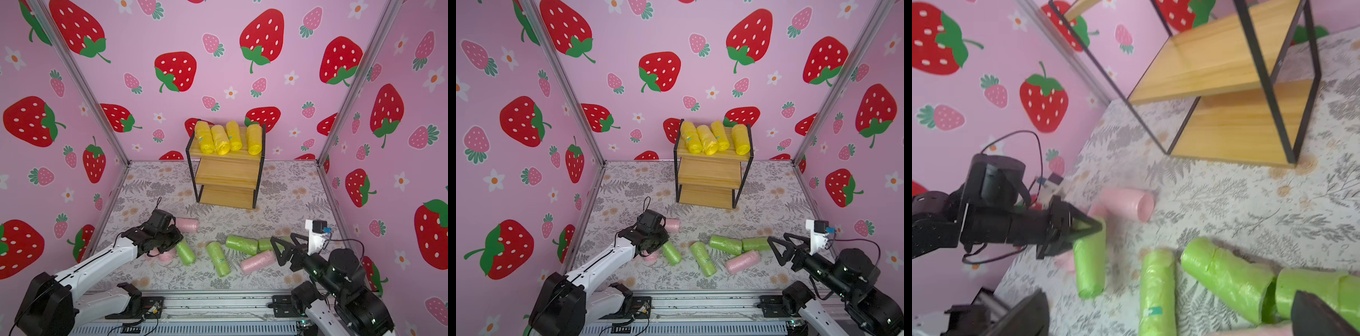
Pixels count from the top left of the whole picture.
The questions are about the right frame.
The green roll at (x=1089, y=263) lies roughly 0.389 meters from the fingertips.
